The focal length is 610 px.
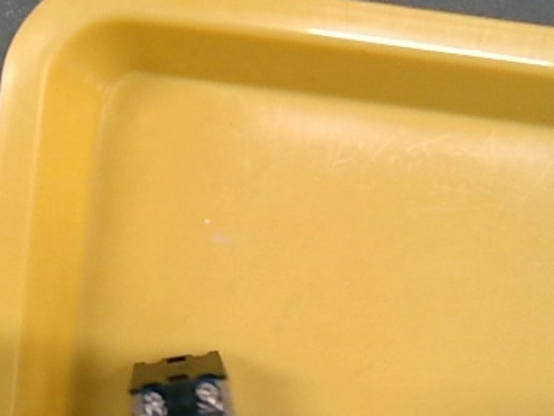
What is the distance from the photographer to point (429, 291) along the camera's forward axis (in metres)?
0.217

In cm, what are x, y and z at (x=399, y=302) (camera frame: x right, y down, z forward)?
(4.3, 3.3, 21.6)

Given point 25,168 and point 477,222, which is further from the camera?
point 477,222

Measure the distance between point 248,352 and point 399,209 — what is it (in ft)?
0.238

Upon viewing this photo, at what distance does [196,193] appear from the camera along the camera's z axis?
211mm

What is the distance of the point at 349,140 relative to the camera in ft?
0.708

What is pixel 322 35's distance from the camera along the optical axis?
0.187 m

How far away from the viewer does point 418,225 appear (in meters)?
0.217

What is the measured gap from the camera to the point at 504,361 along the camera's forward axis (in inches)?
8.62

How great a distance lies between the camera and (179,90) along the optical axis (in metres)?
0.211

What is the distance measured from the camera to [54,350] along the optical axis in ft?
0.632

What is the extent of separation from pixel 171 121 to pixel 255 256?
5.5 centimetres

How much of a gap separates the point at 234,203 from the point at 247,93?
38 mm

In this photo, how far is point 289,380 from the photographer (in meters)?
0.212

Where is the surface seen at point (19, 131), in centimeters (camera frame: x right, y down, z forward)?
(-7.6, -2.3, 17.7)

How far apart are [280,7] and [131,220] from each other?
0.084m

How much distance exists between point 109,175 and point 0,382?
7.7 centimetres

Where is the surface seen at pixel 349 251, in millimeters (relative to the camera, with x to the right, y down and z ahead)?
(25, 16, 215)

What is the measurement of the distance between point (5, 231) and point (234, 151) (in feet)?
0.263

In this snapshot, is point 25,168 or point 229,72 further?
point 229,72

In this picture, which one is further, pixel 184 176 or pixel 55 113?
pixel 184 176
